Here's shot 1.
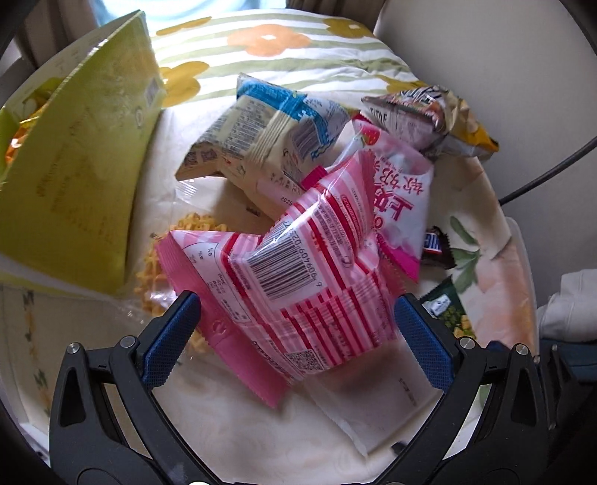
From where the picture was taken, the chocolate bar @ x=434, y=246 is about 16 cm away.
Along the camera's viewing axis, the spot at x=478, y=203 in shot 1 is 20 cm out.
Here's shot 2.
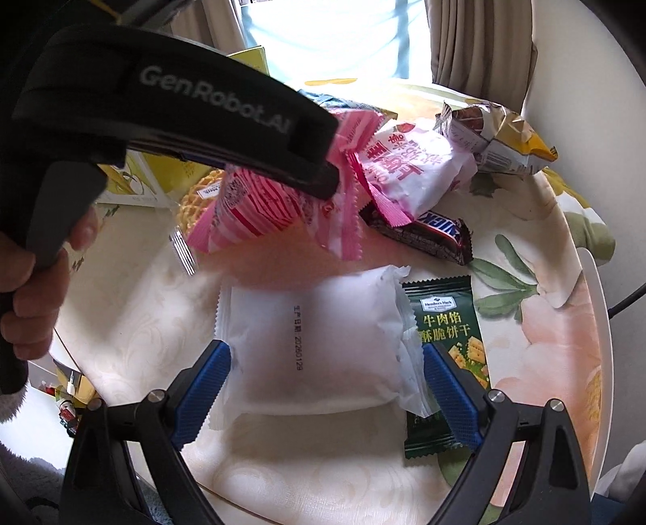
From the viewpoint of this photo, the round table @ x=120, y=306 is 17 cm away.
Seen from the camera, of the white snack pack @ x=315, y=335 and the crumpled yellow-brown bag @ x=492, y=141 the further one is the crumpled yellow-brown bag.
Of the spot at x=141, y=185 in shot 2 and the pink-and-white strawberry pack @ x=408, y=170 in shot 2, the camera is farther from the spot at x=141, y=185 in shot 2.
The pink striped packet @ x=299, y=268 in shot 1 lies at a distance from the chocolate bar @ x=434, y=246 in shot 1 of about 13 cm.
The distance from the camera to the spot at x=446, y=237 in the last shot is 14 cm.
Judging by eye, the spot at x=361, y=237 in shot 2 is 17 cm from the camera.
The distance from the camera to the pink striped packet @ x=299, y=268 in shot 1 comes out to 9 cm.
